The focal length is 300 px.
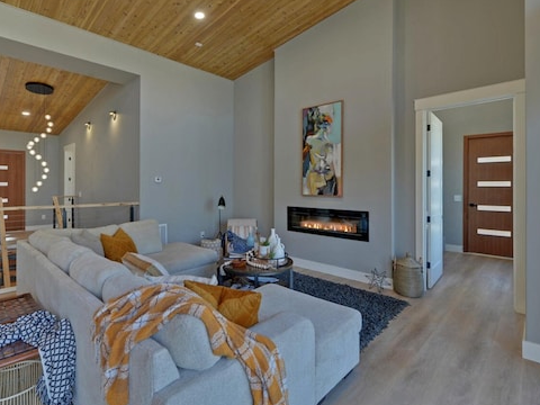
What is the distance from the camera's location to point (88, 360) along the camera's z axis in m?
1.42

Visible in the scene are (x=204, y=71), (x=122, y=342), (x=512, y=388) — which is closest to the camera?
(x=122, y=342)

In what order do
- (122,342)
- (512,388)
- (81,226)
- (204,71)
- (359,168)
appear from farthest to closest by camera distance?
(81,226)
(204,71)
(359,168)
(512,388)
(122,342)

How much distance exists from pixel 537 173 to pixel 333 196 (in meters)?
2.35

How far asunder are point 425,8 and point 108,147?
568 cm

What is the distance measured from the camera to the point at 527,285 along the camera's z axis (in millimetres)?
2468

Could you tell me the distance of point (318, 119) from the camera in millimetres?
4563

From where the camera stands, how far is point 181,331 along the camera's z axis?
1109 mm

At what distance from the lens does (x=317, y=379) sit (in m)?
1.77

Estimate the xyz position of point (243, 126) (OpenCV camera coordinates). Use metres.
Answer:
(-0.55, -1.54, 5.96)

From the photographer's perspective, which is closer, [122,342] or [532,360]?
[122,342]

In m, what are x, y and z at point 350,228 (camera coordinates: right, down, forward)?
(1.13, 0.37, 4.37)

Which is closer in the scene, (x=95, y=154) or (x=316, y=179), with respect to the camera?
(x=316, y=179)

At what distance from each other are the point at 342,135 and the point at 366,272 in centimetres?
195

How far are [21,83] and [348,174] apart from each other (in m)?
6.08

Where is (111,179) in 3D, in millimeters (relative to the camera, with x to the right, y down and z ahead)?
(-3095, -453, 5571)

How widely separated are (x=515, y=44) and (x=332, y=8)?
2229 millimetres

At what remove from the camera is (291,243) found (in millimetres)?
5020

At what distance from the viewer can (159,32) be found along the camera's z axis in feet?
13.7

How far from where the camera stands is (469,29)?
11.8ft

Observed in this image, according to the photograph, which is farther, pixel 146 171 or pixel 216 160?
pixel 216 160

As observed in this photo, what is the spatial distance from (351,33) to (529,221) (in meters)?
3.21

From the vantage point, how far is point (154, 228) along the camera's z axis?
13.1 ft
